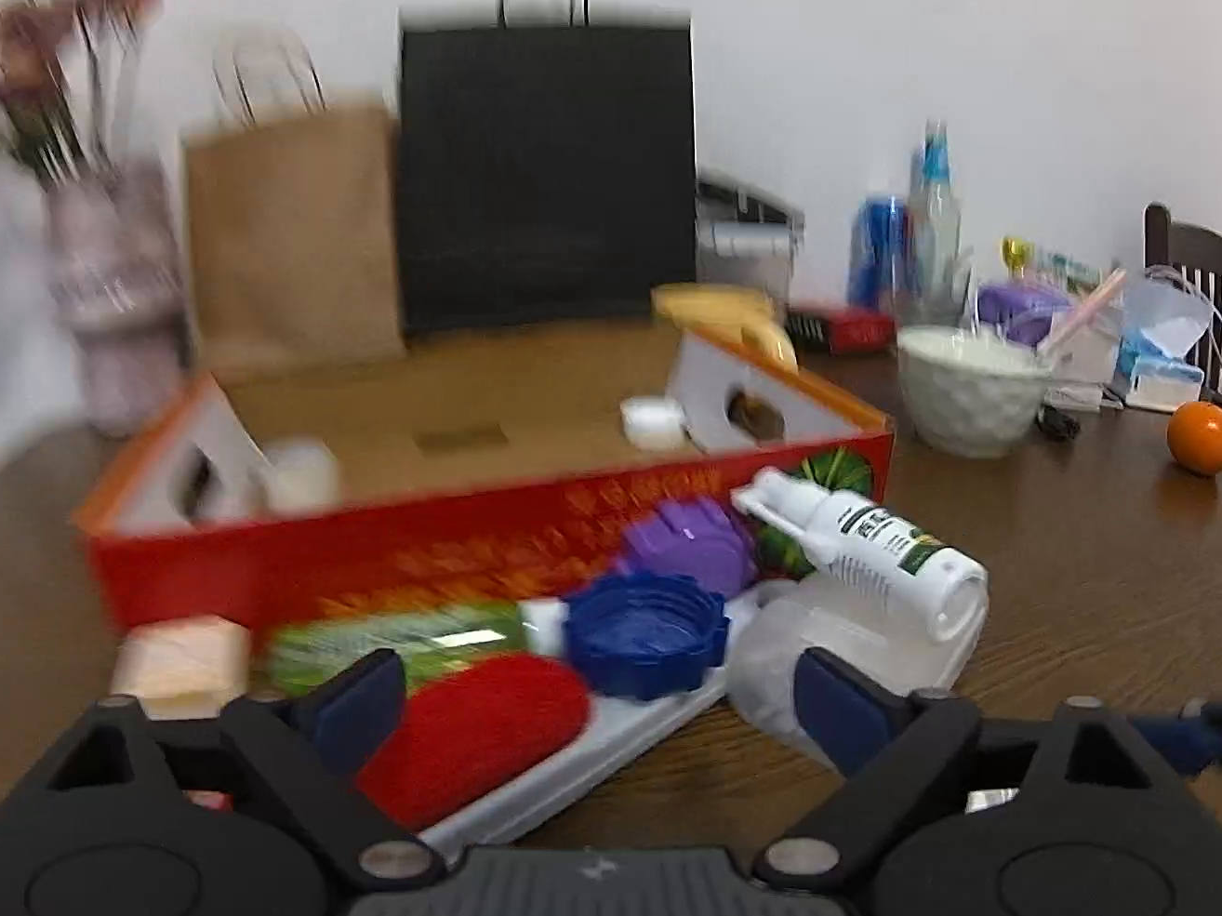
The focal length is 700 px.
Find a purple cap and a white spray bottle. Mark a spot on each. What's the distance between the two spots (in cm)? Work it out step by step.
Purple cap: pixel (696, 539), depth ≈ 24.9 cm
White spray bottle: pixel (918, 581), depth ≈ 18.6 cm
Offset in the image plane ≈ 5.9 cm
Depth offset = 24.9 - 18.6 = 6.3 cm
Straight-line distance = sqrt(offset in the image plane^2 + depth offset^2) = sqrt(5.9^2 + 6.3^2) = 8.6 cm
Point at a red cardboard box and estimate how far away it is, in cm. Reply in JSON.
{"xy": [524, 523], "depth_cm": 24.5}
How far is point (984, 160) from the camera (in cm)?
72.6
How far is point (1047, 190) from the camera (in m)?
0.759
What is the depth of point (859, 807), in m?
0.068
